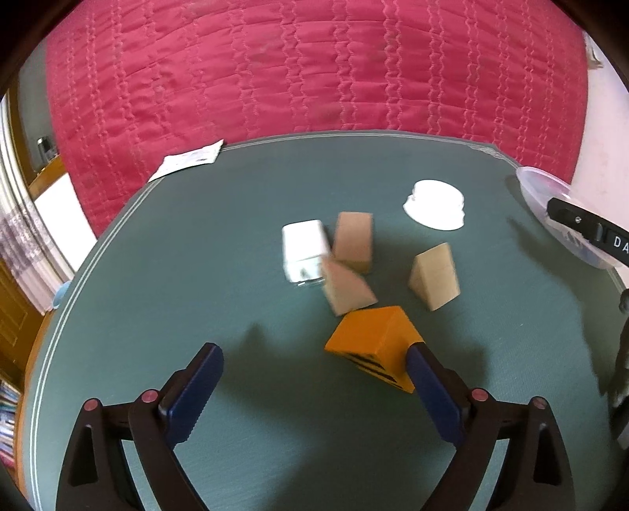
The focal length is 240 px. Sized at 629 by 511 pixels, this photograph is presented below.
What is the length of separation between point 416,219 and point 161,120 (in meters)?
0.553

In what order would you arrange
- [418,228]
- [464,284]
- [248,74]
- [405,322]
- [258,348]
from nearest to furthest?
[405,322]
[258,348]
[464,284]
[418,228]
[248,74]

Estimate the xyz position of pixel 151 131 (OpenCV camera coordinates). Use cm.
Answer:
(-37.9, -33.0, 38.6)

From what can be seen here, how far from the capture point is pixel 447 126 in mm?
420

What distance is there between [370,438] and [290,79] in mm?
538

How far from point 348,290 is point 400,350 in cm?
4.9

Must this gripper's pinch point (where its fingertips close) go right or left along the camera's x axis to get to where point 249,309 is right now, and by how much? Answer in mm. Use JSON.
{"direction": "left", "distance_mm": 44}

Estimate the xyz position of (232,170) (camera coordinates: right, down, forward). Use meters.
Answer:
(-0.128, -0.160, 0.328)

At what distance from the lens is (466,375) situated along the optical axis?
11.3cm

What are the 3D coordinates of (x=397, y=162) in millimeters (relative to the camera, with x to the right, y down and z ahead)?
(116, -163, 308)

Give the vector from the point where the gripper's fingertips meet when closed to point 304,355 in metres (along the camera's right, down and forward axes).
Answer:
(-0.006, 0.011, 0.002)

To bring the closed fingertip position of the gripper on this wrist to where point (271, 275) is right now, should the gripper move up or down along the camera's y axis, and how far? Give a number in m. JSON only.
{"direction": "up", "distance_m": 0.035}

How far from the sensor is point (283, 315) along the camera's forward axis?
15.2 cm

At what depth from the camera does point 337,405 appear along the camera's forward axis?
0.366 ft

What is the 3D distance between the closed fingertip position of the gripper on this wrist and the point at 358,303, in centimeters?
3.4

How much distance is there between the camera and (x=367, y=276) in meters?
0.169

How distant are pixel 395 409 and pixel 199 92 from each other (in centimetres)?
58.4

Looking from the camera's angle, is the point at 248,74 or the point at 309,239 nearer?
the point at 309,239

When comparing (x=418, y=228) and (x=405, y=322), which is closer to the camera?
(x=405, y=322)

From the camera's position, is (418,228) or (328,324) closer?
(328,324)

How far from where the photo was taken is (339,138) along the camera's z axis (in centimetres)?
39.0

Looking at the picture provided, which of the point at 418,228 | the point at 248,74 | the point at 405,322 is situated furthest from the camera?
the point at 248,74

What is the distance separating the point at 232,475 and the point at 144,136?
2.089 ft

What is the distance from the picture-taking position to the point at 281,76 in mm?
351

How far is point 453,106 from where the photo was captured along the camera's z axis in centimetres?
38.2

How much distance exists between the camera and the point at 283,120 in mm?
419

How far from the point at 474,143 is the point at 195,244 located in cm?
58.6
